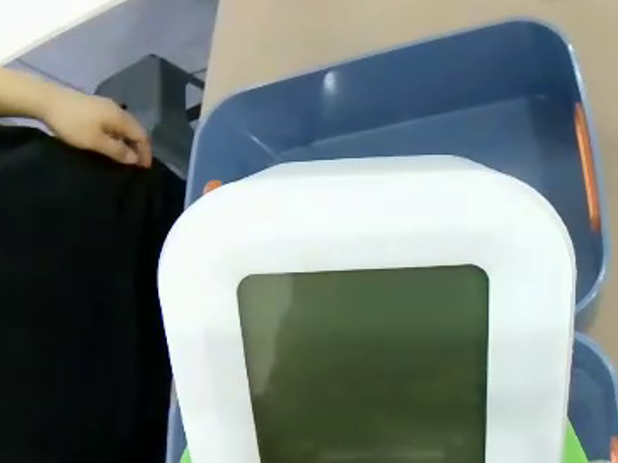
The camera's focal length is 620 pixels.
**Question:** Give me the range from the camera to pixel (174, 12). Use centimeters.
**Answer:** ~214.5cm

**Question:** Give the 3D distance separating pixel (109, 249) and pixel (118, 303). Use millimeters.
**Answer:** ~55mm

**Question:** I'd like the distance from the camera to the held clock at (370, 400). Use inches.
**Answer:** ~3.7in

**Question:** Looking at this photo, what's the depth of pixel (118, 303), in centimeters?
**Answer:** ~59.0cm

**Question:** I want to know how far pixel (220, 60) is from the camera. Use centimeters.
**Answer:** ~63.9cm

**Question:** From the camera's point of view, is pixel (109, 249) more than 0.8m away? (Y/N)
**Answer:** N

